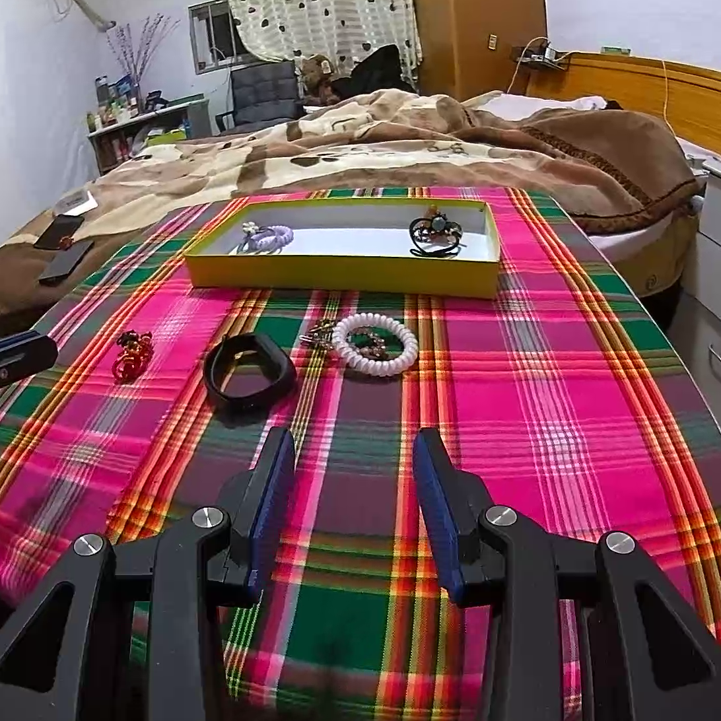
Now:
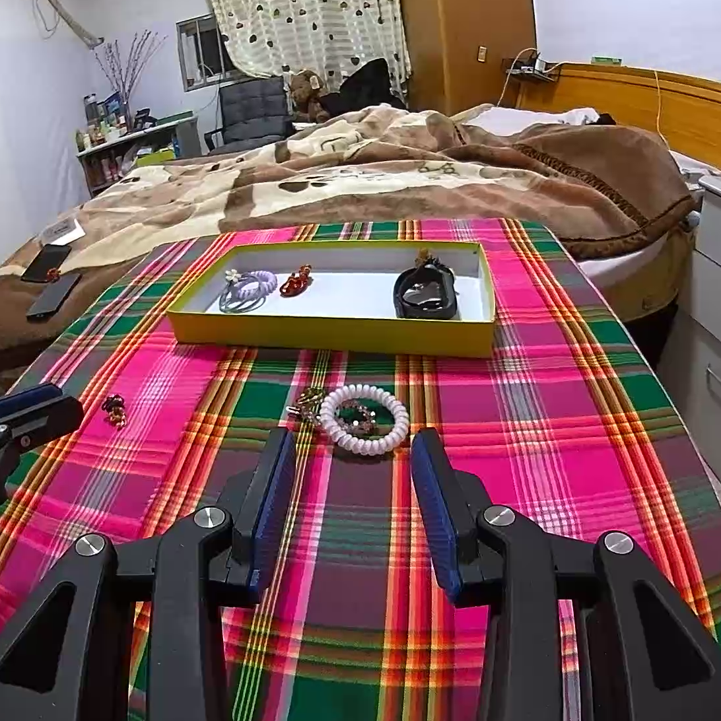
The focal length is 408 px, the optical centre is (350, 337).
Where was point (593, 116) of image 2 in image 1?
[601, 104]
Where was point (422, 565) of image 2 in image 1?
hidden
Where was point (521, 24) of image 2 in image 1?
[531, 13]
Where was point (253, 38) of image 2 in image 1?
[265, 23]
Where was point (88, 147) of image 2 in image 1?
[98, 128]
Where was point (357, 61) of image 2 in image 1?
[368, 47]
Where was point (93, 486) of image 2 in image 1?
[104, 413]
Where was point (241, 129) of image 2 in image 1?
[252, 111]
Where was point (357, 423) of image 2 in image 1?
[368, 349]
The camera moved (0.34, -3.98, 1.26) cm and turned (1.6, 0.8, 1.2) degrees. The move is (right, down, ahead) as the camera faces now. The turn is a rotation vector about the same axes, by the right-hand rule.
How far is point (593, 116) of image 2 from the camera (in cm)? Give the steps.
Match in image 1: (601, 104)
Lens distortion: too large to triangulate
Estimated depth ≈ 120.1 cm
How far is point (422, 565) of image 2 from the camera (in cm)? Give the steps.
Match in image 1: hidden, so can't triangulate
Estimated depth ≈ 17.4 cm
